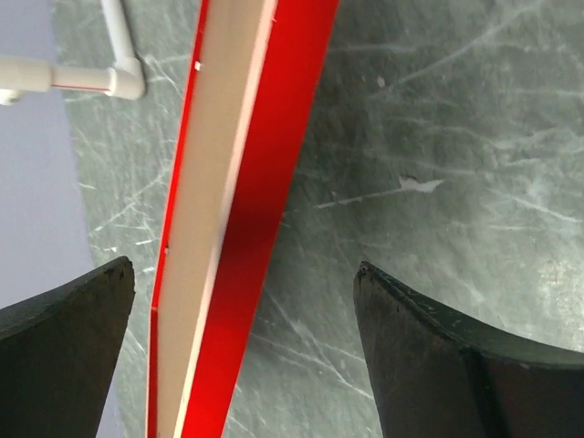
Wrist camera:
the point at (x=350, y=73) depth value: 324 millimeters
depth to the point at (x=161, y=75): 482 millimeters
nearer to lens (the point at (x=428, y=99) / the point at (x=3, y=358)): the point at (x=3, y=358)
